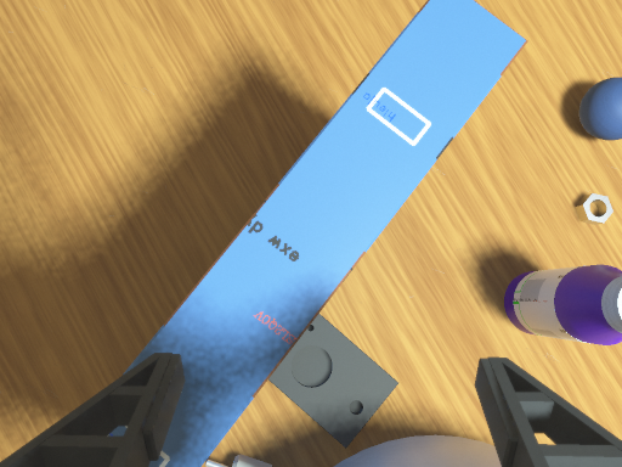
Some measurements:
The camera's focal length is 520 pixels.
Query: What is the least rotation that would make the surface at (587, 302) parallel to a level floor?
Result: 68°.
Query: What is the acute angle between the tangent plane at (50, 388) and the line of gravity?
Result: 90°.
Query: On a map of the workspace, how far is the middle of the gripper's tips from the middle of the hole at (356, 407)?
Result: 2.7 in.
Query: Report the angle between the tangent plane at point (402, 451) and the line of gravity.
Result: 1°.
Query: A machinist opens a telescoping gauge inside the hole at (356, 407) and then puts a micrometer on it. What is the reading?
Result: 0.4 in.
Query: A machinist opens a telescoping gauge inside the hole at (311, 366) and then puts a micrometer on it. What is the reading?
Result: 1.1 in.
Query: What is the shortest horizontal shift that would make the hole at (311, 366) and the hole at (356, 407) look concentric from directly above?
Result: 1.5 in.
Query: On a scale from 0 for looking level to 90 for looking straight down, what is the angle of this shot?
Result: 82°.
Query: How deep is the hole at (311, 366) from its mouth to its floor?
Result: 0.2 in.
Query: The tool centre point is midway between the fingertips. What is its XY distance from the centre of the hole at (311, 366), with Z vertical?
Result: 1.3 in.
